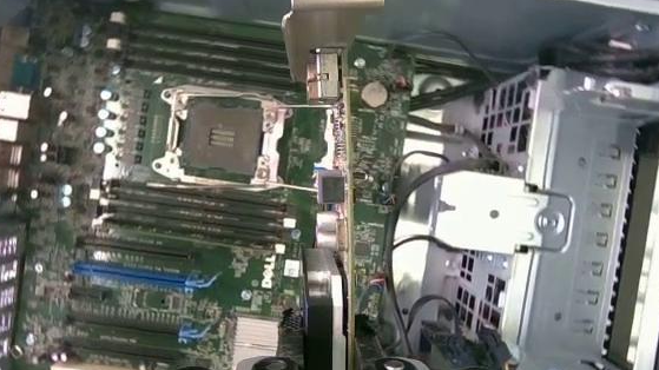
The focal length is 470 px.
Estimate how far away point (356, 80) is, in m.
0.37
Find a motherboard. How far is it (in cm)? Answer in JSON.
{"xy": [182, 170], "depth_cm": 36.5}
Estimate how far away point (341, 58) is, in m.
0.15
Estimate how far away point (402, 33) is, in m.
0.34
